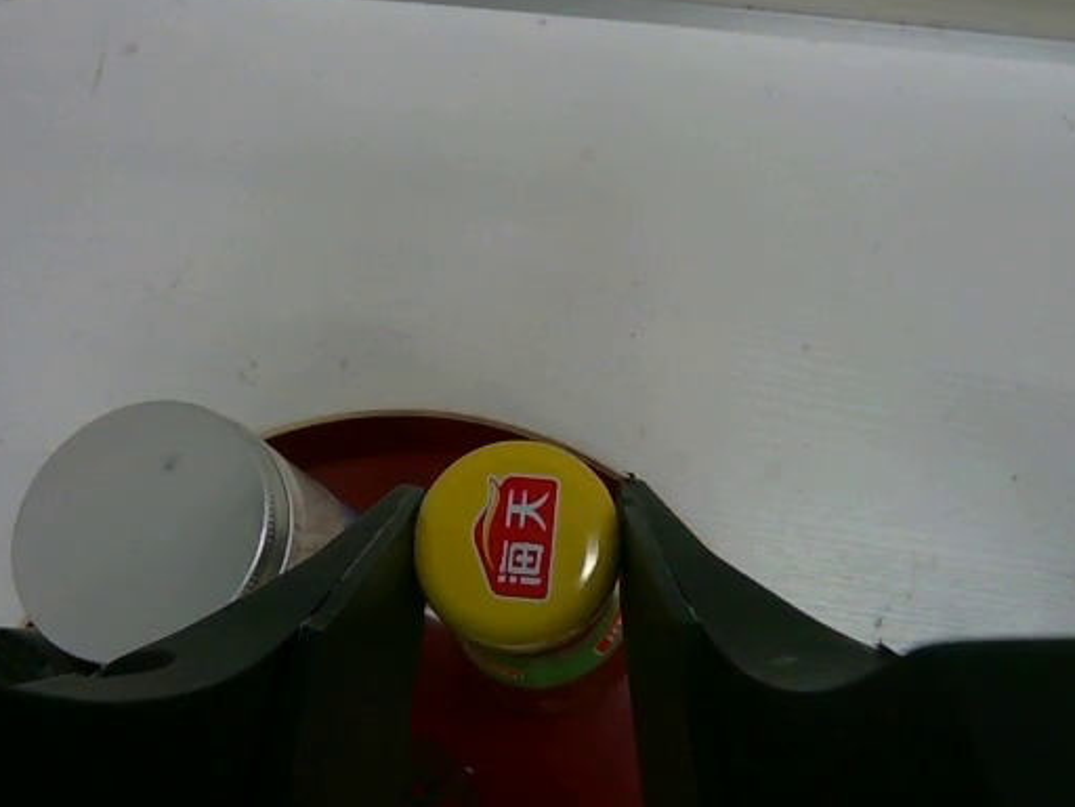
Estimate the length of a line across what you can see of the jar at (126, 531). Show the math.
Actual size: about 5.9 cm
Edges: (20, 592), (270, 450)
Size in the image = sqrt((270 - 20)^2 + (592 - 450)^2) = 288 px
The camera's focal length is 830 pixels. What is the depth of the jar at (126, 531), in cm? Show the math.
Distance from the camera = focal length * actual size / size in the image = 830 * 5.9 / 288 = 17.0 cm
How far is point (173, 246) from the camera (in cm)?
37.9
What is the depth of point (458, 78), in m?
0.40
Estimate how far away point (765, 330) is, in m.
0.34
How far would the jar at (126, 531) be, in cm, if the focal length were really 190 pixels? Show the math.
Distance from the camera = focal length * actual size / size in the image = 190 * 5.9 / 288 = 3.9 cm
